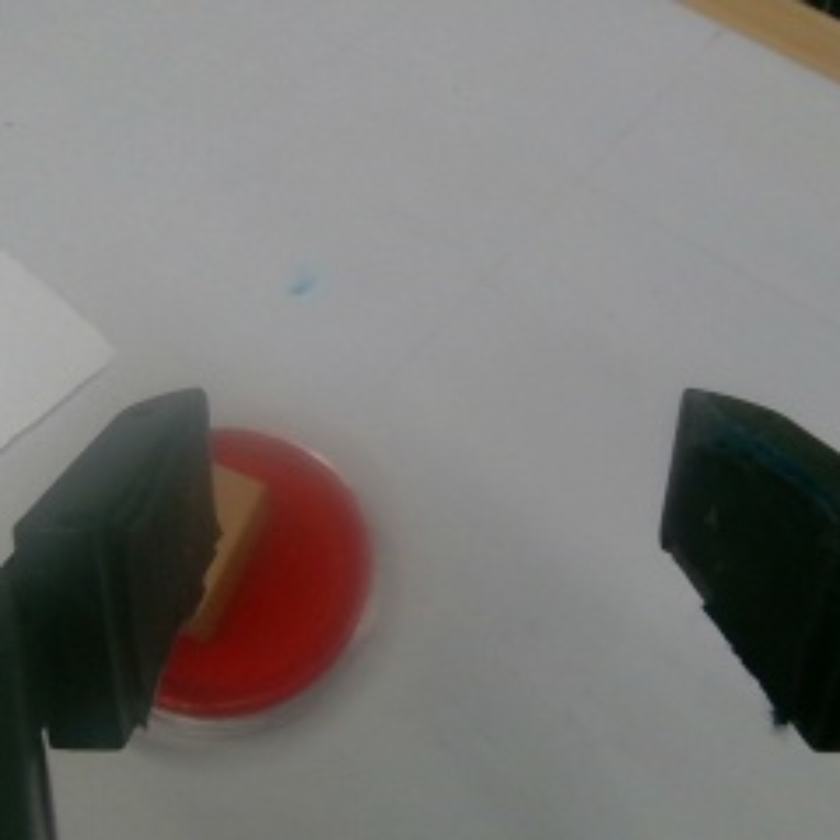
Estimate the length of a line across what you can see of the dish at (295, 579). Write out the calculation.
Actual size ≈ 7.2 cm
Edges: (246, 725), (306, 448)
Size in pixels = sqrt((306 - 246)^2 + (725 - 448)^2) = 283 px
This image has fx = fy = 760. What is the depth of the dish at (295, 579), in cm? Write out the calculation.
Distance from the camera = focal length * actual size / size in pixels = 760 * 7.2 / 283 = 19.3 cm
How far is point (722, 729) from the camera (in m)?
0.201
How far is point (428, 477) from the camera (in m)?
0.229
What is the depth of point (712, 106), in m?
0.341
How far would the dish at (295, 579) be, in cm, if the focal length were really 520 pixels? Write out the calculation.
Distance from the camera = focal length * actual size / size in pixels = 520 * 7.2 / 283 = 13.2 cm
